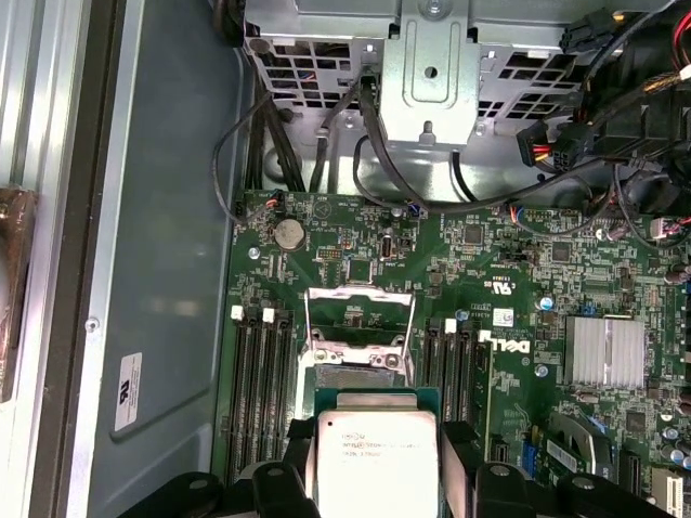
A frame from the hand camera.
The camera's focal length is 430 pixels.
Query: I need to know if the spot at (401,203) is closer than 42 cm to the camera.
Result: yes
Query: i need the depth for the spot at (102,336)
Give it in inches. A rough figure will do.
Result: around 6 in
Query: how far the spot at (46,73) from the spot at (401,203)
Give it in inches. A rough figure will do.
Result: around 12 in
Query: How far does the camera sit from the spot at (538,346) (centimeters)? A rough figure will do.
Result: around 28 cm
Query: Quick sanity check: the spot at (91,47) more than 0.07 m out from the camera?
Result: yes
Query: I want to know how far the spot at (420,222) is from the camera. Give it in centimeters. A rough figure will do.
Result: around 29 cm
